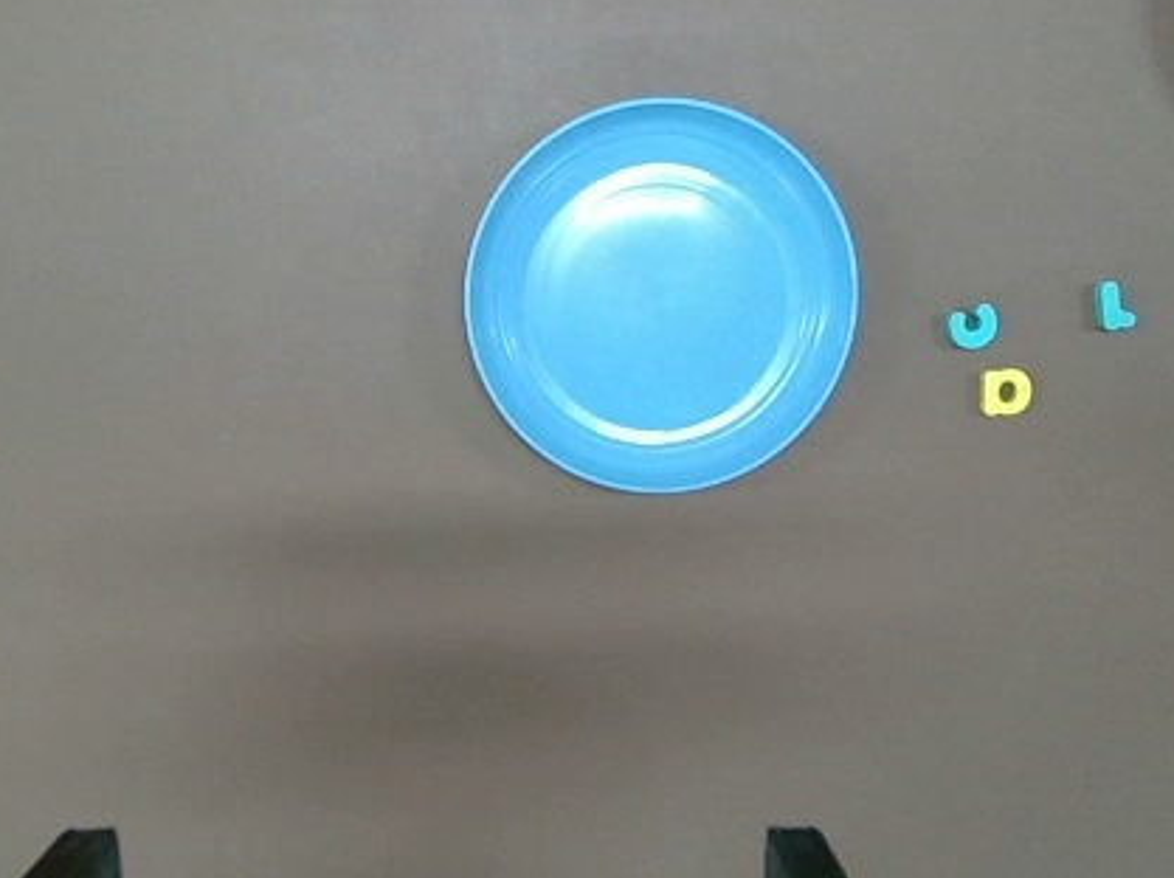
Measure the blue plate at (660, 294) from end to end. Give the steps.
Actual span ~ 19.7 cm
Opposite edges: (661, 99), (661, 491)
Span in pixels = 491 - 99 = 392 px
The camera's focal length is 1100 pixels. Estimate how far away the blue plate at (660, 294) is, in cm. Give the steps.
Depth = focal length * actual span / span in pixels = 1100 * 19.7 / 392 = 55.3 cm
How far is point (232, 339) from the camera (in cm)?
57.3
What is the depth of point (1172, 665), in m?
0.601
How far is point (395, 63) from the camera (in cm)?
55.2
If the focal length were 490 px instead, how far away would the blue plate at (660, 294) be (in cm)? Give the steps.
Depth = focal length * actual span / span in pixels = 490 * 19.7 / 392 = 24.6 cm
